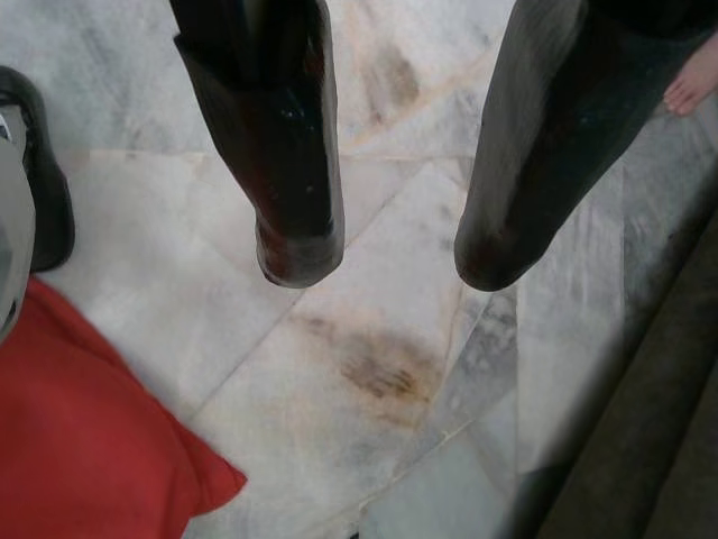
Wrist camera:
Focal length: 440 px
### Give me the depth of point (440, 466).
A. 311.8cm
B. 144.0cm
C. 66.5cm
C.

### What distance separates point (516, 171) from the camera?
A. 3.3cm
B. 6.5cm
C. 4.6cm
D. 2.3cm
B.

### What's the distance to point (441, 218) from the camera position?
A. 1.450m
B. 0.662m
B.

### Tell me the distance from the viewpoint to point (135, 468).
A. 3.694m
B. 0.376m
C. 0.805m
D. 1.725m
B.

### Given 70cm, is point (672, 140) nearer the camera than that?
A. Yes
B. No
B.

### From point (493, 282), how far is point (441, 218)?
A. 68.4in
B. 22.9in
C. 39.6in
B.

